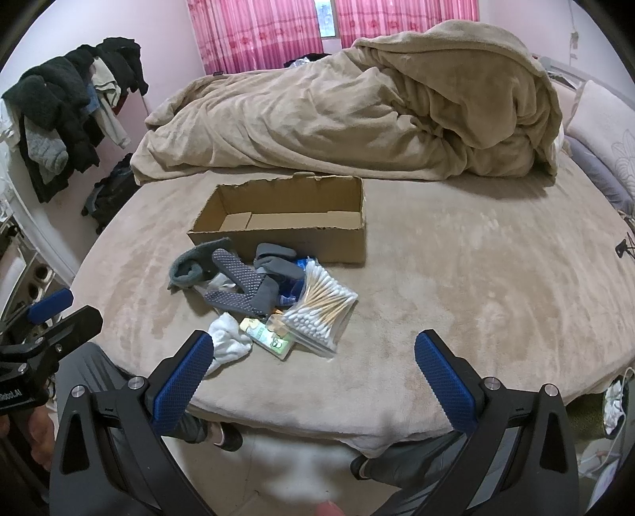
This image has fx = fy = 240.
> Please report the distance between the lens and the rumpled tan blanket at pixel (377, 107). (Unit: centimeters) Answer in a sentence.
From the viewpoint of this photo, the rumpled tan blanket at pixel (377, 107) is 39.4 cm away.
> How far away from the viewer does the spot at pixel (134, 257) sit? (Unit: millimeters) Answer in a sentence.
Relative to the camera, the spot at pixel (134, 257) sits at a depth of 408 mm.
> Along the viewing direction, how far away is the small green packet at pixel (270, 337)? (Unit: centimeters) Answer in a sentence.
The small green packet at pixel (270, 337) sits 26.2 cm from the camera.
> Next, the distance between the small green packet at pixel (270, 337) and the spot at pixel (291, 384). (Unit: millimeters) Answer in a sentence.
The estimated distance from the spot at pixel (291, 384) to the small green packet at pixel (270, 337) is 60 mm.
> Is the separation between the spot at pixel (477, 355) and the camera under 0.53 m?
Yes
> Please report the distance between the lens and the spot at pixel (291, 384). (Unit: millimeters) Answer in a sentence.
The spot at pixel (291, 384) appears at a camera distance of 253 mm.
